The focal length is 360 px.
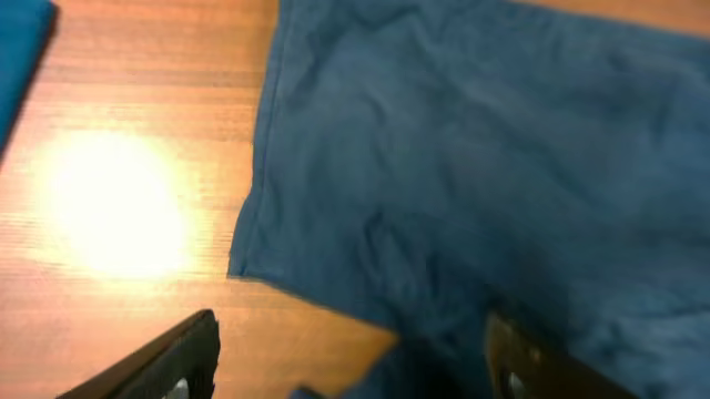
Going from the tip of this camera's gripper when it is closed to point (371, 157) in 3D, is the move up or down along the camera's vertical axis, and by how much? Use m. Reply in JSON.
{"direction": "up", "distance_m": 0.067}

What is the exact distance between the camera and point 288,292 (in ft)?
0.840

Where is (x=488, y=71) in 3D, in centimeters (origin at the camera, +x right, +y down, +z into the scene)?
(11.3, -11.0, 30.5)

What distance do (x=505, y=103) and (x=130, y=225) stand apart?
0.305 meters

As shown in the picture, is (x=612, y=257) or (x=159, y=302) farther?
(x=612, y=257)

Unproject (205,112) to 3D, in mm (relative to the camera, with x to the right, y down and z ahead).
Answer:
(-113, -67, 270)

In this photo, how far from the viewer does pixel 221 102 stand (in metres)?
0.273

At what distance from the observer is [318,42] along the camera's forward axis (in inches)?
11.43

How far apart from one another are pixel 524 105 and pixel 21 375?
412mm

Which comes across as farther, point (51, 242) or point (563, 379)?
point (51, 242)

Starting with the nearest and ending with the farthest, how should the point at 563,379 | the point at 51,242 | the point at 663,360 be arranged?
the point at 563,379
the point at 51,242
the point at 663,360

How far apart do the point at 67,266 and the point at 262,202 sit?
137 millimetres

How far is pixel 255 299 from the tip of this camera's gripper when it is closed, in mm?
176

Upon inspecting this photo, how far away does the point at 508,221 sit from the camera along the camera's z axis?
0.283m

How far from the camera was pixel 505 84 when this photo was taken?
0.305 meters

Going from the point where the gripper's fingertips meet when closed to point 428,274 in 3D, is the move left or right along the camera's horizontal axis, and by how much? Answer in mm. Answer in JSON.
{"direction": "right", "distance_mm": 55}

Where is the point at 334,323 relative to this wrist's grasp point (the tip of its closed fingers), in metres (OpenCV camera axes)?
(-0.014, 0.053, 0.161)

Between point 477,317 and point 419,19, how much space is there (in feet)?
0.810

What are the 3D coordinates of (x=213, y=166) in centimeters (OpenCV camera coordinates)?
(-10.5, -2.5, 26.4)

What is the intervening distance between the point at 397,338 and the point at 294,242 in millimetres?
102

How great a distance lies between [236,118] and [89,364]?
19.4 cm

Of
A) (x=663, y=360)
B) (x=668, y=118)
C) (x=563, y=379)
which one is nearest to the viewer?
(x=563, y=379)

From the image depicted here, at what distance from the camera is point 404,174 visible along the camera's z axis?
280mm

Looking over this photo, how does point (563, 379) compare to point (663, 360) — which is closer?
point (563, 379)

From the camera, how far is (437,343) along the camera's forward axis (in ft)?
0.850

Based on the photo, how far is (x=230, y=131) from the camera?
0.270m

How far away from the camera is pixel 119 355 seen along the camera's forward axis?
237 mm
